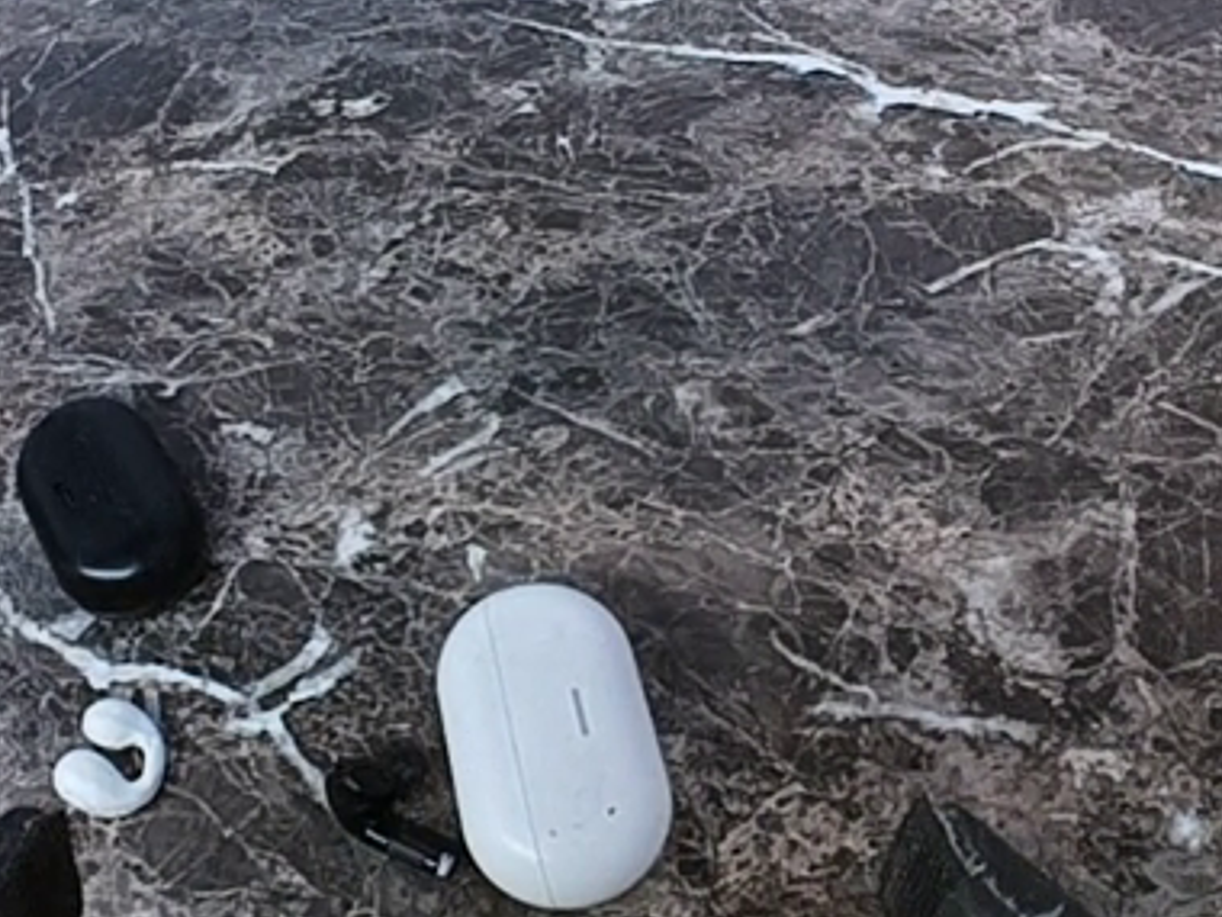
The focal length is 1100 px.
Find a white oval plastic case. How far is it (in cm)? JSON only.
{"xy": [561, 786], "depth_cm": 18.7}
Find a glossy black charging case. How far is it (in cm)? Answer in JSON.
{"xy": [104, 493], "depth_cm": 25.1}
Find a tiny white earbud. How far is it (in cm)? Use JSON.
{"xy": [91, 783], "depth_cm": 21.3}
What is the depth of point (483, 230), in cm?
31.6
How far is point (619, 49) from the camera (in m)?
0.359
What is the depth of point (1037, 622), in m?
0.209
